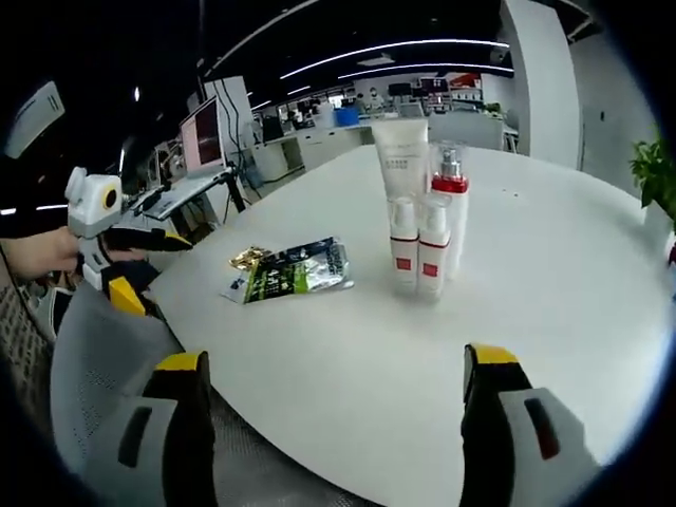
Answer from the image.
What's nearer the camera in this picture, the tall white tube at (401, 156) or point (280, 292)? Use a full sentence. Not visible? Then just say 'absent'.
When the tall white tube at (401, 156) and point (280, 292) are compared by distance to the camera, the closer is the tall white tube at (401, 156).

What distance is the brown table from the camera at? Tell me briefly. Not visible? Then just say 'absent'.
absent

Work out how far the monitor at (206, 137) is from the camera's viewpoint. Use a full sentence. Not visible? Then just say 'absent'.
The distance from the camera to the monitor at (206, 137) is 541 mm.

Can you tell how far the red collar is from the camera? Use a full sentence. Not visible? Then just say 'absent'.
The red collar appears at a camera distance of 187 mm.

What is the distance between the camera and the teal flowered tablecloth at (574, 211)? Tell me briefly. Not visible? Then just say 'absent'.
absent

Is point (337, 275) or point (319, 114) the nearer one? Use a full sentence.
Of point (337, 275) and point (319, 114), the camera is closer to point (337, 275).

